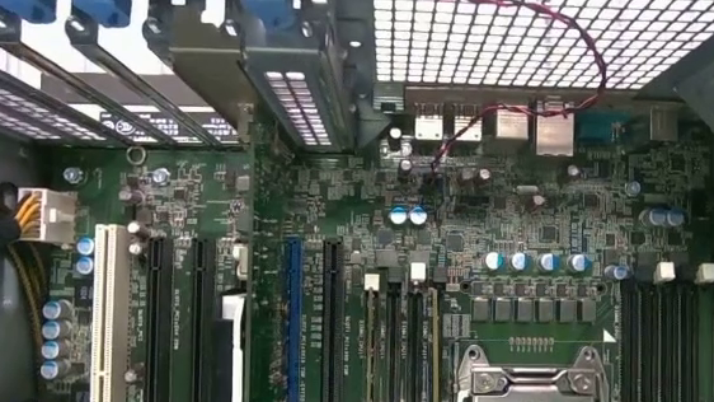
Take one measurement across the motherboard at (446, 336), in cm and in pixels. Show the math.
Physical size: about 30.7 cm
Edge pixels: (69, 341), (708, 333)
Size in the image = sqrt((708 - 69)^2 + (341 - 333)^2) = 639 px
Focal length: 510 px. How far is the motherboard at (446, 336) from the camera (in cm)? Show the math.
Distance from the camera = focal length * physical size / size in the image = 510 * 30.7 / 639 = 24.5 cm
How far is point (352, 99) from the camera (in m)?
0.212
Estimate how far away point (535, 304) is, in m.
0.243
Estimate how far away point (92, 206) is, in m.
0.238
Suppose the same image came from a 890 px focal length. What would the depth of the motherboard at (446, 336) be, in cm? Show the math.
Distance from the camera = focal length * physical size / size in the image = 890 * 30.7 / 639 = 42.8 cm
